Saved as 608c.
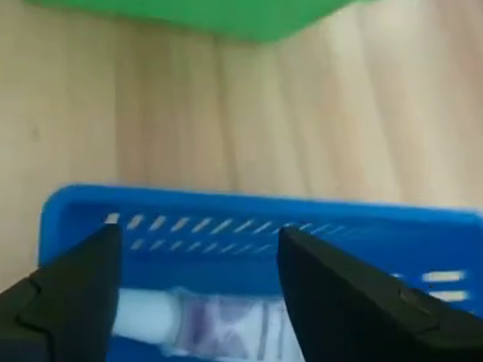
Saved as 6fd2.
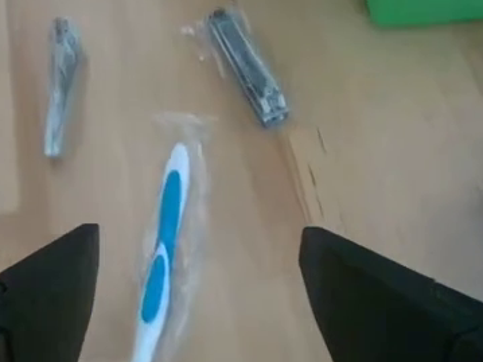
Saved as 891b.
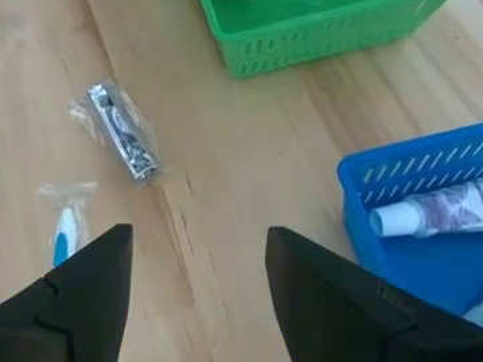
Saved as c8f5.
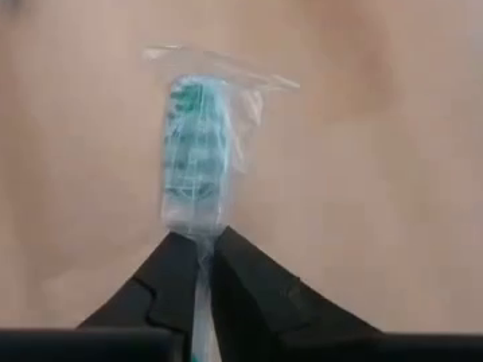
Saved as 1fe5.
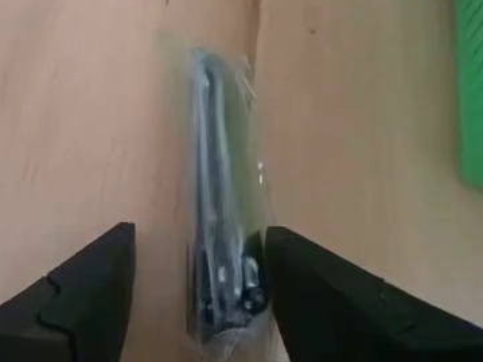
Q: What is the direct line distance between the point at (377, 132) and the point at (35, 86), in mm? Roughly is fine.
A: 100 mm
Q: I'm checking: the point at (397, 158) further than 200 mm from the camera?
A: no
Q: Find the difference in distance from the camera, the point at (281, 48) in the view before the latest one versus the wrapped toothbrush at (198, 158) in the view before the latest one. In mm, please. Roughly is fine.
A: 51 mm
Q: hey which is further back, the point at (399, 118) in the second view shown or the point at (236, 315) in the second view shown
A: the point at (399, 118) in the second view shown
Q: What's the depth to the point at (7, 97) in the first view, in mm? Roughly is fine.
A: 156 mm
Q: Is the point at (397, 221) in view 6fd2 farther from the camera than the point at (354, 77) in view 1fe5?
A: yes
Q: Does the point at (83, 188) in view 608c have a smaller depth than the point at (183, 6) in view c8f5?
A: yes
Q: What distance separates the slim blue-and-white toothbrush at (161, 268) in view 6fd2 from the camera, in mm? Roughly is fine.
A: 197 mm
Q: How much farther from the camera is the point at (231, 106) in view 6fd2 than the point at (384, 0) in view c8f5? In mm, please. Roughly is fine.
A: 77 mm
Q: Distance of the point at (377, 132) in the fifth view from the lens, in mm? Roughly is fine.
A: 135 mm
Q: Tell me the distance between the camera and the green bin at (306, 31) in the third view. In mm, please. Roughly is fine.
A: 250 mm
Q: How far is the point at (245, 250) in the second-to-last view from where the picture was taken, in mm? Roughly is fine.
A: 90 mm
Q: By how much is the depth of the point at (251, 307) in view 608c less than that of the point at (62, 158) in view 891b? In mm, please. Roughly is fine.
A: 102 mm
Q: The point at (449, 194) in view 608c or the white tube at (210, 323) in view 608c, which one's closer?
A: the white tube at (210, 323) in view 608c
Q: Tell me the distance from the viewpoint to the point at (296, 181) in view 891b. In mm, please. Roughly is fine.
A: 265 mm
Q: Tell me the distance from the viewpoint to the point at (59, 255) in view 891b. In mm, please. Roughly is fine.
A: 235 mm
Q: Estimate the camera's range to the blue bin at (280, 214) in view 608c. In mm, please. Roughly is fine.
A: 135 mm
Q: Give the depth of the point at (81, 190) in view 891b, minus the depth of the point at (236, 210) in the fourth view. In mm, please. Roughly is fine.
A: 109 mm
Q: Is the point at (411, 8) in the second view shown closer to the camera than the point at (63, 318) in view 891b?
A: no
